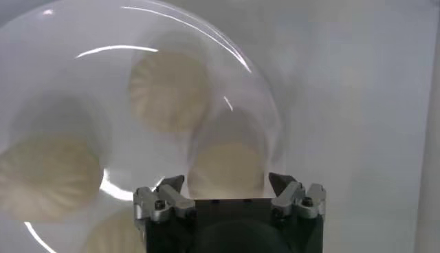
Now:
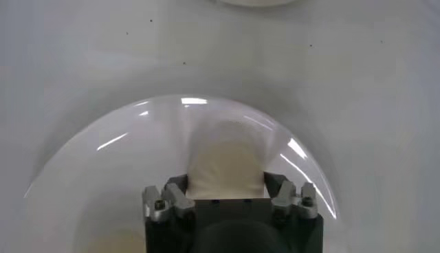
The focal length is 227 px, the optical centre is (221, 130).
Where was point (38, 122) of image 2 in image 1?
out of view
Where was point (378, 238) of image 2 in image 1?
[322, 164]
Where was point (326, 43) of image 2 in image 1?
out of view
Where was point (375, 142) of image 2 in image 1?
[327, 74]
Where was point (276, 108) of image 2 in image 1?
[230, 30]
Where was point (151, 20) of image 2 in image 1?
out of view
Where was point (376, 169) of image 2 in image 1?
[326, 99]
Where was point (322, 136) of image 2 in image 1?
[275, 62]
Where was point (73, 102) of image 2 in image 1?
out of view
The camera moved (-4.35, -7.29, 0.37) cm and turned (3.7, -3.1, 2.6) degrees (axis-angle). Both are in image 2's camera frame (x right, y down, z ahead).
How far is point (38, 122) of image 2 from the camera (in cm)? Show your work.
Match in image 1: out of view, so can't triangulate
Depth by eye ≈ 22.8 cm
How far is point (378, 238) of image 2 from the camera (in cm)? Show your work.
Match in image 1: (322, 164)
Lens distortion: small
Without the rotation = (322, 164) rotated by (-3.7, 3.1, -2.6) degrees = (340, 175)
Disparity in y = 175 − 238 = -63 px
Pixels from centre = 175 − 130 = 45 px
Depth = (focal length × move down − pixels from centre × move ahead) ÷ disparity = (227 × (-7.29) − 45 × 0.37) ÷ (-63) = (-1654.83 − 16.65) ÷ (-63) = -1671.48 ÷ (-63) = 26.5 cm
